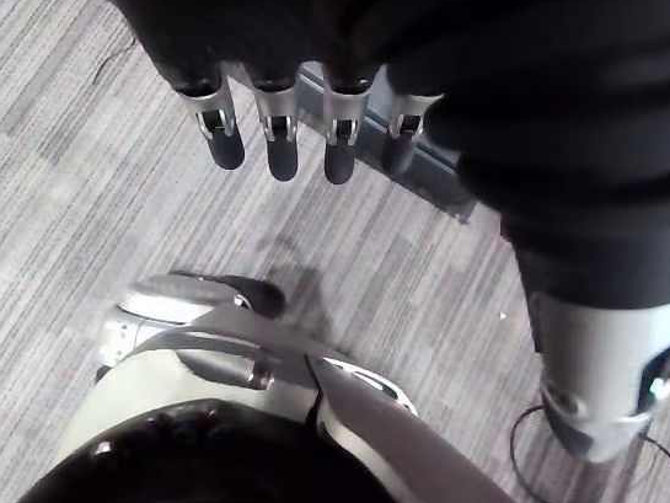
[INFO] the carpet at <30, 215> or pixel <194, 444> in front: pixel <194, 444>
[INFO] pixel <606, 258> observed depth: 6.7 centimetres
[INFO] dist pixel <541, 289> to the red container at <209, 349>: not visible
